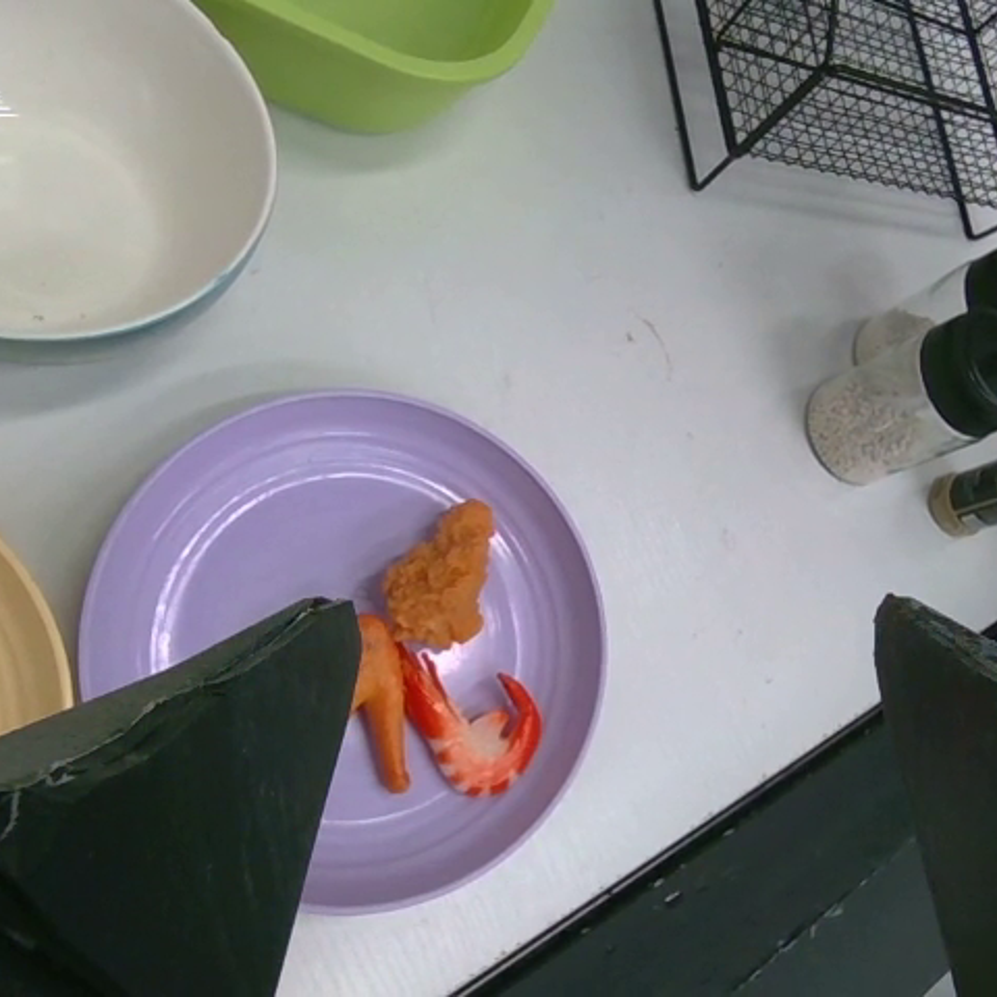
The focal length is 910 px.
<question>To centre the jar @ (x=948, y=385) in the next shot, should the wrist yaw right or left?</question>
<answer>right</answer>
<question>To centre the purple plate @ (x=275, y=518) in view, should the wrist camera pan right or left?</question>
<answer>left</answer>
